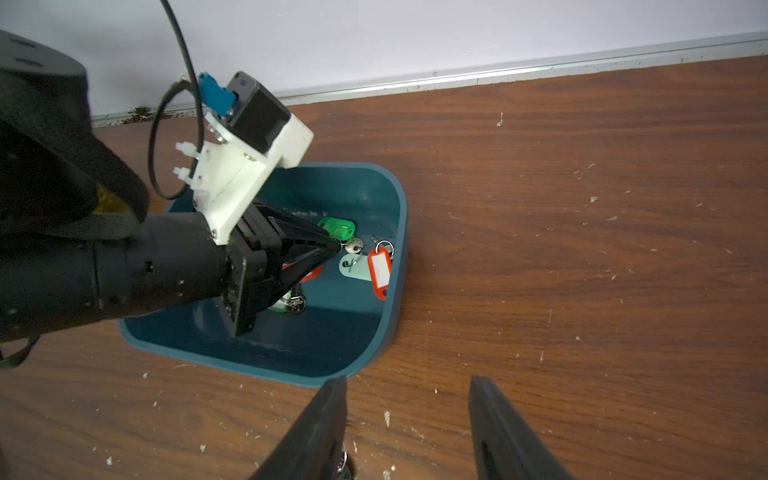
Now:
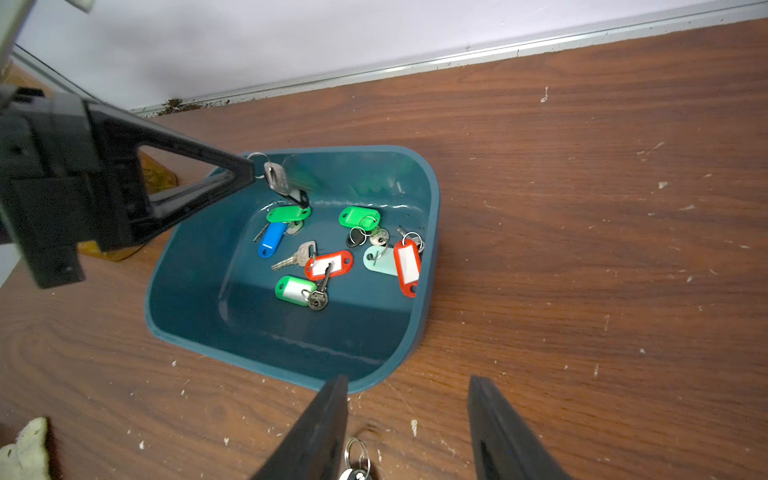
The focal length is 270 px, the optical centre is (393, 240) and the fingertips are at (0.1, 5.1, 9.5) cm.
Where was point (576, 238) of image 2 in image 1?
[525, 244]
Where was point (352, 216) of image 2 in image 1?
[328, 227]
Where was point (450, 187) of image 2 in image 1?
[419, 200]
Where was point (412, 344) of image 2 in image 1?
[382, 342]
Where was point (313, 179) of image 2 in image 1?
[290, 192]
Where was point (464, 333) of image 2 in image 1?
[432, 331]
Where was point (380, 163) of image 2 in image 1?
[354, 178]
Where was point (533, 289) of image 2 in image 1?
[490, 289]
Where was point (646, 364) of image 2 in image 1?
[580, 349]
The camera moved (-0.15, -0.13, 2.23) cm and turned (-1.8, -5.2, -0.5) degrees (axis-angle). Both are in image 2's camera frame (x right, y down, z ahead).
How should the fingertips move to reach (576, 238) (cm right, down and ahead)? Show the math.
Same point in image 1: (525, 244)
Lens distortion: small
Corrected for the turn = (525, 244) rotated by (1.8, 5.2, 0.5) degrees = (557, 237)
Parallax in x = 557 - 576 = -19 px
Pixels from centre = 557 - 393 = 164 px
Depth = (focal length * move right - pixels from centre * move ahead) / parallax = (270 * (-0.15) - 164 * 2.23) / (-19) = (-40.5 - 365.72) / (-19) = -406.22 / (-19) = 21.4 cm
Right of the camera = (x - centre x) * depth / focal length = (576 - 393) * 21.4 / 270 = 14.5 cm
Down from the camera = (y - centre y) * depth / focal length = (238 - 240) * 21.4 / 270 = -0.2 cm
From the fingertips = (right, down, depth) - fingertips = (14.5, -0.2, 21.4) - (0.1, 5.1, 9.5) = (14.4, -5.3, 11.9) cm
If I closed now, would that point be between the fingertips? no
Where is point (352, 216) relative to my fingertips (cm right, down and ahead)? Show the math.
Same point in image 1: (328, 227)
Lens distortion: small
Corrected for the turn = (328, 227) rotated by (1.8, 5.2, 0.5) degrees = (353, 218)
Parallax in y = 218 - 216 = 2 px, too small to triangulate
Depth by eye ≈ 26.9 cm
Right of the camera ≈ -4.1 cm
Down from the camera ≈ -2.2 cm
From the fingertips = (right, down, depth) - fingertips = (-4.1, -2.2, 26.9) - (0.1, 5.1, 9.5) = (-4.2, -7.3, 17.4) cm
If I closed now, would that point be between the fingertips? no
